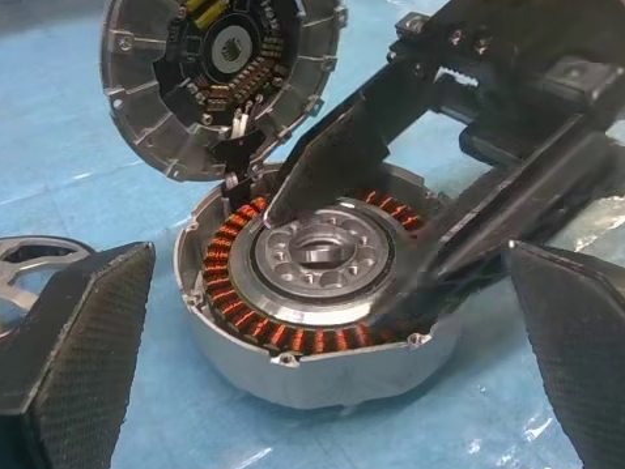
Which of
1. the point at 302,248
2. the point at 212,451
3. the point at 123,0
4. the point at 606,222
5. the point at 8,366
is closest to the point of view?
the point at 8,366

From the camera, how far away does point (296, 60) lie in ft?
0.59

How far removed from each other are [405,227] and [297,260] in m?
0.04

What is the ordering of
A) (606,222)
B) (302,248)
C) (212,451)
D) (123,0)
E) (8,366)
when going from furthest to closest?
(606,222), (302,248), (212,451), (123,0), (8,366)

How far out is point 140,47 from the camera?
0.458 feet

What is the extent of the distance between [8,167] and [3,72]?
15.2cm

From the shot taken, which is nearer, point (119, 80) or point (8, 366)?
point (8, 366)

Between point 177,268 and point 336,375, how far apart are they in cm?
5.8

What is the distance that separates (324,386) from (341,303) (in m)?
0.02

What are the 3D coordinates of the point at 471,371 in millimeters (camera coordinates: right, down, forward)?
(50, 43, 168)

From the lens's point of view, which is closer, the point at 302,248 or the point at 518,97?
the point at 518,97

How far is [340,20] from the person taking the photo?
176mm

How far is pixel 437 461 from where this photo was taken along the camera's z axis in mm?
146

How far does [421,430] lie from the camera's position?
153 mm

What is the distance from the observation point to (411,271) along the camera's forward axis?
138mm

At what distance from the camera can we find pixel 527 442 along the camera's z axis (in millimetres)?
150

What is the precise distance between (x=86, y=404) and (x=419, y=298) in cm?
8.9

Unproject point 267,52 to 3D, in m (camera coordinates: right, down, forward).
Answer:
(-0.015, -0.062, 0.173)

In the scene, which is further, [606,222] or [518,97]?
[606,222]

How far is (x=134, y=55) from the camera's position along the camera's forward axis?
0.459 feet

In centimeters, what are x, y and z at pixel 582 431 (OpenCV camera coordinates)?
(4.2, 3.1, 8.4)

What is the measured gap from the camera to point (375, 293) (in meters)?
0.15

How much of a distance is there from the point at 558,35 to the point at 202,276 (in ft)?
0.41
